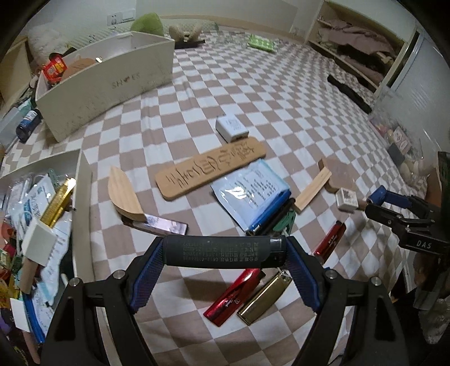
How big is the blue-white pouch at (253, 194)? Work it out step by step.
Real size ≈ 7.6 cm
Opposite edges: (233, 171), (272, 215)
Size in pixels = sqrt((272 - 233)^2 + (215 - 171)^2) = 59 px
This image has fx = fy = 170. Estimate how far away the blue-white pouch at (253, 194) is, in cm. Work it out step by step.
Depth = focal length * real size / size in pixels = 170 * 7.6 / 59 = 21.9 cm
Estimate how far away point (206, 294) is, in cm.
15.8
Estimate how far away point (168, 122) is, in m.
0.27
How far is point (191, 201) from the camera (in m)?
0.21
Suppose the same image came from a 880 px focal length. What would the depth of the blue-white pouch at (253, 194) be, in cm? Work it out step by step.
Depth = focal length * real size / size in pixels = 880 * 7.6 / 59 = 113.4 cm
